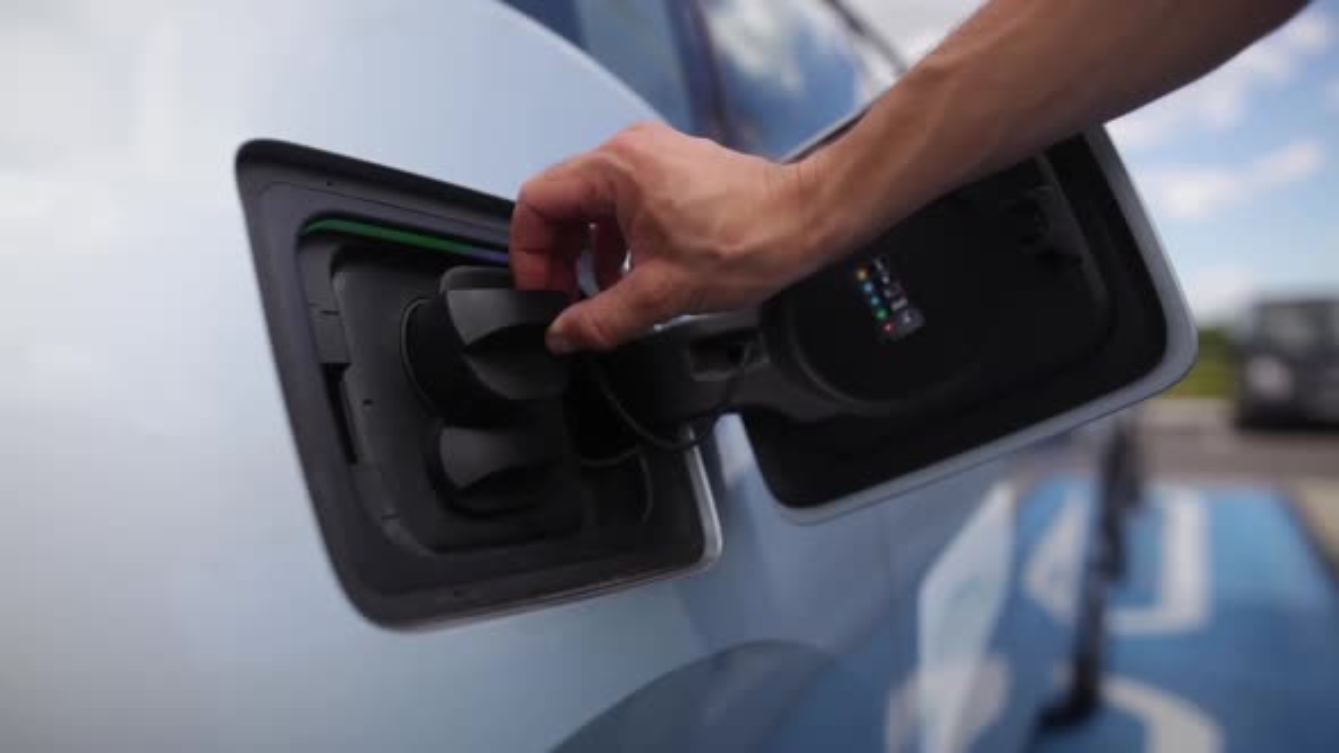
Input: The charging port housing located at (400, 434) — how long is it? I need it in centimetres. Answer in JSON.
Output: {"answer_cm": 24.4}
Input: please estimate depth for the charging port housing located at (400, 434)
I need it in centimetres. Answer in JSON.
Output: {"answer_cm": 53.6}
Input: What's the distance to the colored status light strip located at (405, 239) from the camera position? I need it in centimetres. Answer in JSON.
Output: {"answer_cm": 56.1}
